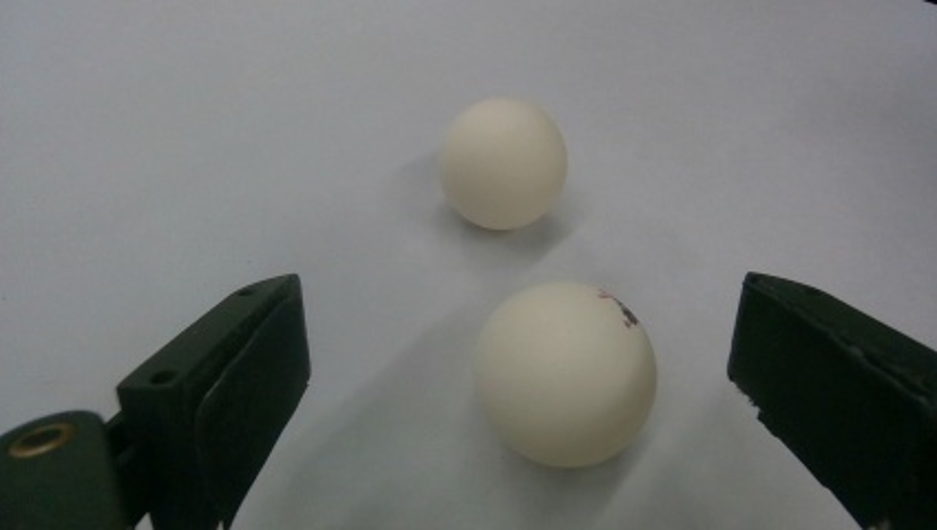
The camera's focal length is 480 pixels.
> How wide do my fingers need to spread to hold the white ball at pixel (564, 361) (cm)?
The white ball at pixel (564, 361): about 3.6 centimeters.
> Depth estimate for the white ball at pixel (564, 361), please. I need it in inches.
I'd say 3.5 inches.
